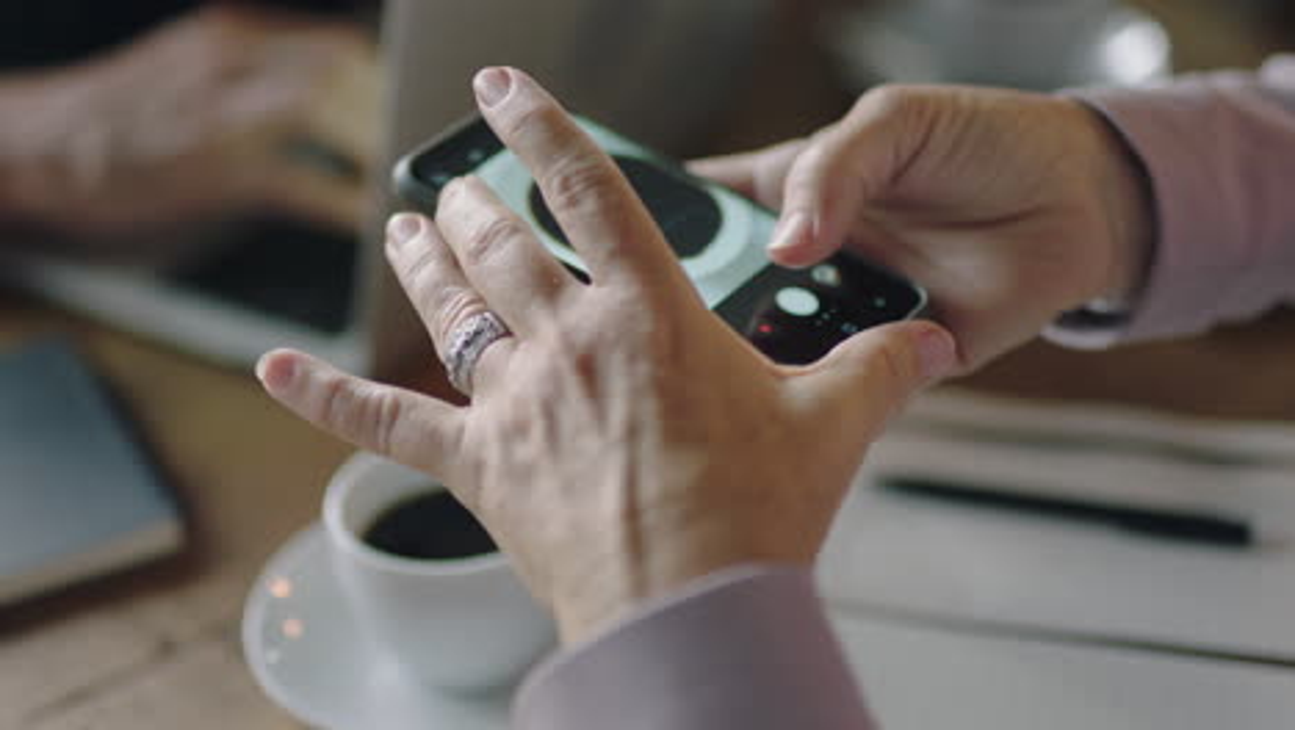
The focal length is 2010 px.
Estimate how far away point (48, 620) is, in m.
0.61
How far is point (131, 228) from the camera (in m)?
0.77
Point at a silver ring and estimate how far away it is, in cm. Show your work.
Location: (471, 347)
Edges: (452, 382), (491, 313)
Apparent span = sqrt((491 - 452)^2 + (382 - 313)^2) = 79 px
Physical span ≈ 2.1 cm
Depth = focal length * physical span / apparent span = 2010 * 2.1 / 79 = 53.4 cm
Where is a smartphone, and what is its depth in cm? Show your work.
Location: (695, 239)
Edges: (424, 145), (911, 316)
Apparent span = sqrt((911 - 424)^2 + (316 - 145)^2) = 516 px
Physical span ≈ 15.4 cm
Depth = focal length * physical span / apparent span = 2010 * 15.4 / 516 = 60.0 cm
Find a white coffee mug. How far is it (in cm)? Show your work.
Location: (430, 593)
Edges: (327, 490), (516, 678)
Apparent span = sqrt((516 - 327)^2 + (678 - 490)^2) = 267 px
Physical span ≈ 7.4 cm
Depth = focal length * physical span / apparent span = 2010 * 7.4 / 267 = 55.7 cm
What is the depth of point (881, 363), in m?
0.52
